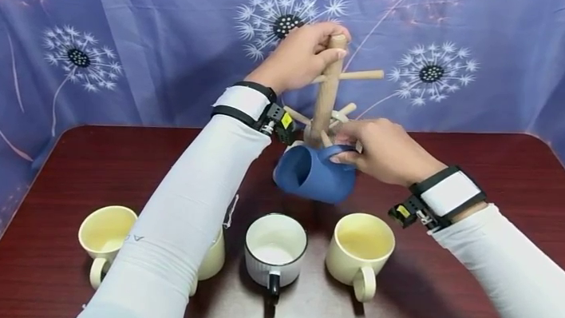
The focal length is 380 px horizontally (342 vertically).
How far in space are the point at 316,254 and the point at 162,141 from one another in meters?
0.417

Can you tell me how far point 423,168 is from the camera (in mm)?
441

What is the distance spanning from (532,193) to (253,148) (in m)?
0.551

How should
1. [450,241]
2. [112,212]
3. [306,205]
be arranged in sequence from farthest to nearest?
[306,205]
[112,212]
[450,241]

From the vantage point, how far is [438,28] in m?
0.605

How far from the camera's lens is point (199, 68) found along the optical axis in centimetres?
65.4

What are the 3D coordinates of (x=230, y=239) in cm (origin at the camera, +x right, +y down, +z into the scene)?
(-8.6, 14.5, 62.0)

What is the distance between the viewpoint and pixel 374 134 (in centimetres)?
46.3

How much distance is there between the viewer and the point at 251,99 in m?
0.406

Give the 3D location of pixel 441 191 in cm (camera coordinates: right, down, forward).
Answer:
(16.7, 3.7, 41.7)

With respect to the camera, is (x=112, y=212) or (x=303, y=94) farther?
(x=303, y=94)

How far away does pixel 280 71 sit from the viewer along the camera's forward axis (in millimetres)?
432

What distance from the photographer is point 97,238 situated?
19.39 inches

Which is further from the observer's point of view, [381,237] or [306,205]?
[306,205]

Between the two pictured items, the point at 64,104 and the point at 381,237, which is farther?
the point at 64,104

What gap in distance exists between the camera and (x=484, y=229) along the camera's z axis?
1.330 feet

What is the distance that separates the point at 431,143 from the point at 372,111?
0.556ft

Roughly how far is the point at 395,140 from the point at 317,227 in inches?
9.90

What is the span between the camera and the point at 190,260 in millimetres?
355

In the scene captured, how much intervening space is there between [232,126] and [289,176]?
0.673 ft

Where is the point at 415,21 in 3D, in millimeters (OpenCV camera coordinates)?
(207, -241, 608)

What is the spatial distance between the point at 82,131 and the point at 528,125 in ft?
2.982

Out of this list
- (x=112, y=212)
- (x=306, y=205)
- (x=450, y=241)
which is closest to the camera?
(x=450, y=241)
